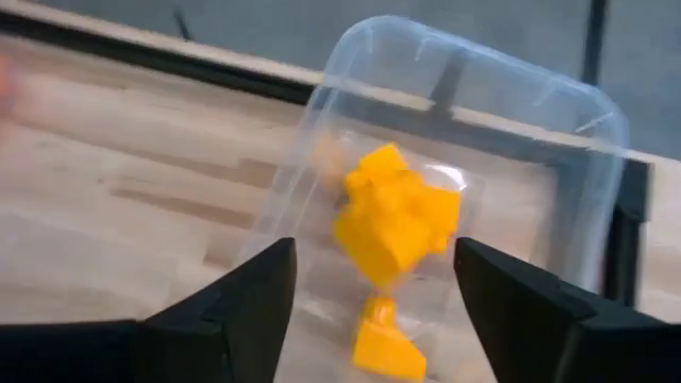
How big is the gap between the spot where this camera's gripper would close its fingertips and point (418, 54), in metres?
0.172

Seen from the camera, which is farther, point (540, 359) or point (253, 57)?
point (253, 57)

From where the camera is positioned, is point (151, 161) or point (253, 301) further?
point (151, 161)

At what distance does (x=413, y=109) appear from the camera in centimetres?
36.5

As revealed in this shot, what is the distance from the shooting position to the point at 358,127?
0.372 meters

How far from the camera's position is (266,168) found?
1.180 feet

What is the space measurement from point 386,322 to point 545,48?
154.5 centimetres

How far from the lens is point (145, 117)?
0.367 m

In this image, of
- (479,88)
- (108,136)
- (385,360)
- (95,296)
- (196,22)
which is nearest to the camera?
(479,88)

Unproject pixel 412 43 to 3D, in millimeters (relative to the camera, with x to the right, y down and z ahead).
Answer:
(44, -99, 230)

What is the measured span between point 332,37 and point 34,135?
1233 mm

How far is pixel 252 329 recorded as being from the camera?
70 mm

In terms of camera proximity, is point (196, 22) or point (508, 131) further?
point (196, 22)

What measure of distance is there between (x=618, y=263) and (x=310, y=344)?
12.29 inches

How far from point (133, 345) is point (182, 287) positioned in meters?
0.335

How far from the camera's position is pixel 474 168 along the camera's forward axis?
0.368 meters

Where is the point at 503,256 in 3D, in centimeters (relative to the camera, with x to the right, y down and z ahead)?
(4.0, 1.7, 8.9)

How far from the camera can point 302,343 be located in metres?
0.326

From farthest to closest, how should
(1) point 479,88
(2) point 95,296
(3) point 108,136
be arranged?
(3) point 108,136
(2) point 95,296
(1) point 479,88

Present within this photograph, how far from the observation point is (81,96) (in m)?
0.371

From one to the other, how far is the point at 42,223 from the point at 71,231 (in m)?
0.031

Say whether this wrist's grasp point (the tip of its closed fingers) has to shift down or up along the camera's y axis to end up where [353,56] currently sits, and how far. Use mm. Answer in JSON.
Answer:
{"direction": "up", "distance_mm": 107}

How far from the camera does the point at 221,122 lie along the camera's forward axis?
0.368 meters

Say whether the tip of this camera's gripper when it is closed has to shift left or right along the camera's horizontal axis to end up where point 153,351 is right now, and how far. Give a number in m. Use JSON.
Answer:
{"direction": "left", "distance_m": 0.033}

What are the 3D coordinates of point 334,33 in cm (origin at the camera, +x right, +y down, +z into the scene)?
(-5.2, -65.4, 142.4)

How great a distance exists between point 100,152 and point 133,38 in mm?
129

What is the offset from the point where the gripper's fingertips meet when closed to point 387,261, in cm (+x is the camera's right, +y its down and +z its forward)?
(2.3, 3.8, 17.4)
